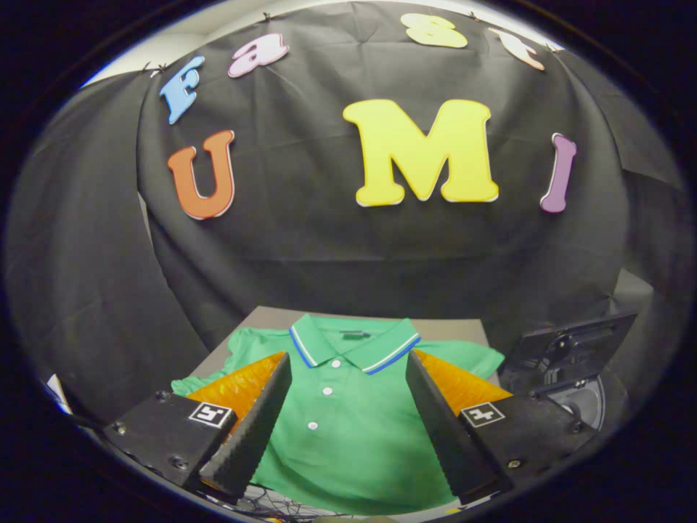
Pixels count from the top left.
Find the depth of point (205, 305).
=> 83.0 cm
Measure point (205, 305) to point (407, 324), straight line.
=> 87.1 cm
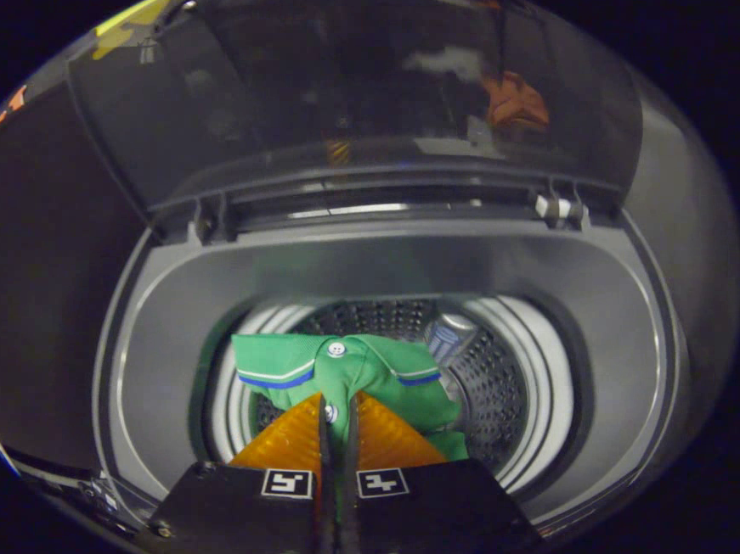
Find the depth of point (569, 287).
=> 16.6 cm
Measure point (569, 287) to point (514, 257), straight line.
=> 5.7 cm
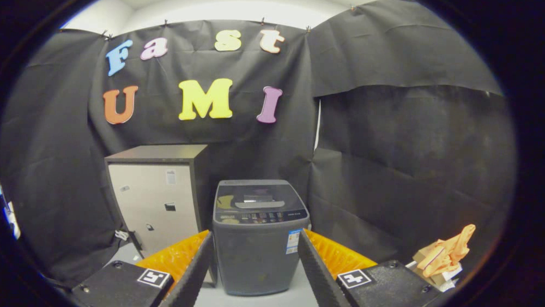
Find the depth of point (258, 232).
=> 64.4 cm
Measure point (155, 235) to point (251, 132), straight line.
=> 96.5 cm
